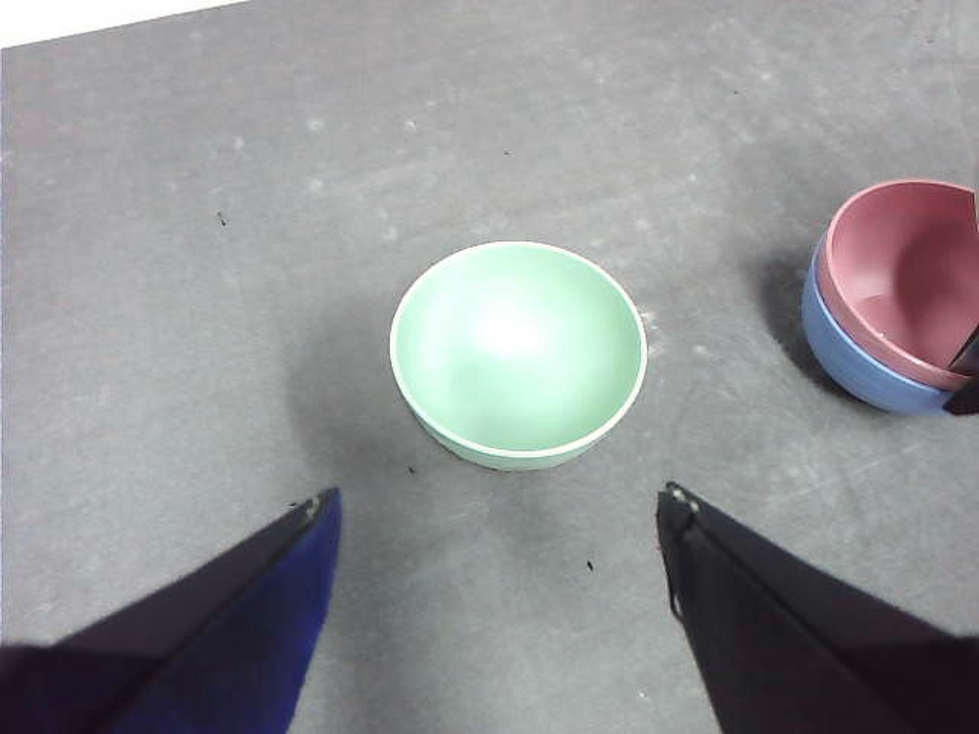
Could you tell me how far to the left or right the blue bowl at x=861, y=375 is from the fingers in mm? Right 214 mm.
Could you tell me how far to the left or right the green bowl at x=517, y=340 is from the fingers in mm? Right 12 mm.
How much more must the gripper move forward for its fingers to be level with the green bowl at x=517, y=340 in mm? Around 342 mm.
